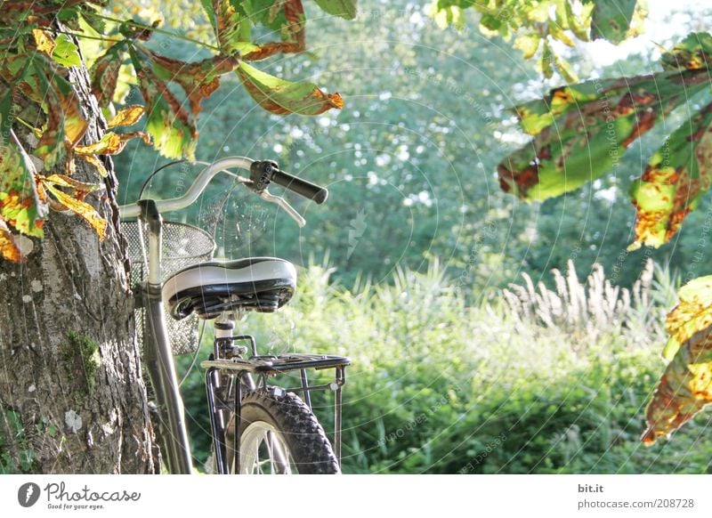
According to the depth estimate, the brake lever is 2.42 metres from the camera.
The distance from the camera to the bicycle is 2.40 metres.
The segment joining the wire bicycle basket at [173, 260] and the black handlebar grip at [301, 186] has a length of 0.39 metres.
